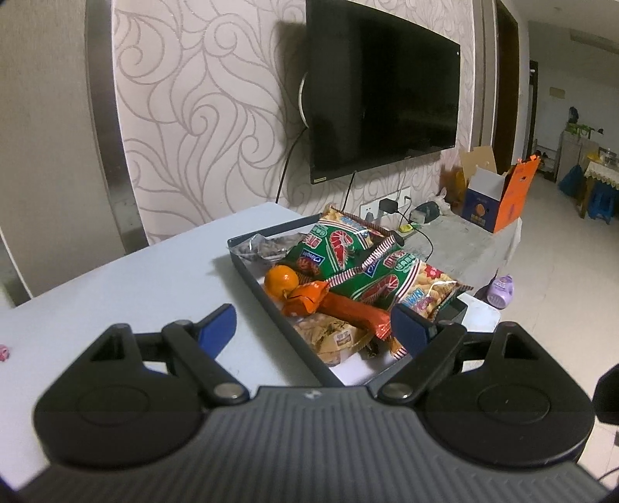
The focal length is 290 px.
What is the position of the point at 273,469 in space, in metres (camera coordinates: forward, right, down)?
(0.035, -0.007, 0.037)

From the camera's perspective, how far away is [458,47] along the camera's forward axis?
1.025m

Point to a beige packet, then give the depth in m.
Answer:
(332, 336), 0.263 m

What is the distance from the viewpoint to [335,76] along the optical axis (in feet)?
2.232

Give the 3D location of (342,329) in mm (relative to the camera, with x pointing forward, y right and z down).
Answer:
(267, 27, 87)

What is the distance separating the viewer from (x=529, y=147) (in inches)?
142.23

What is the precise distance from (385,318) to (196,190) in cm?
56.3

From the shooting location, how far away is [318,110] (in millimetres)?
693

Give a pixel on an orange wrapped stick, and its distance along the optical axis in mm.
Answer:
(341, 305), 301 mm

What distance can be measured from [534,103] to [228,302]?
544.8cm

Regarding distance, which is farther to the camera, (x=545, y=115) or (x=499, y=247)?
(x=545, y=115)

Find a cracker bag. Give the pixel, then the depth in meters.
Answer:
(430, 286), 0.278 meters

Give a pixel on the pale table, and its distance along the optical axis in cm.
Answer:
[135, 293], 37.4 cm

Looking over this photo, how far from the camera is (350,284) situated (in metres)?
0.324

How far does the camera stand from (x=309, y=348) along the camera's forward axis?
0.836ft

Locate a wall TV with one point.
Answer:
(382, 96)

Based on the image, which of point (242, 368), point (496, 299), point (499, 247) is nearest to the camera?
point (242, 368)

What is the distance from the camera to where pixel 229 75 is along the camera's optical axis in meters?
0.590

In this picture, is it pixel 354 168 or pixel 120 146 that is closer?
pixel 120 146

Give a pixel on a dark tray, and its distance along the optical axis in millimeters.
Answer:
(247, 271), 368 millimeters

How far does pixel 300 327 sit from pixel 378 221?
944mm

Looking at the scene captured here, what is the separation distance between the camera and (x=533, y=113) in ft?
11.442

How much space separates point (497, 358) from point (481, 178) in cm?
143.1
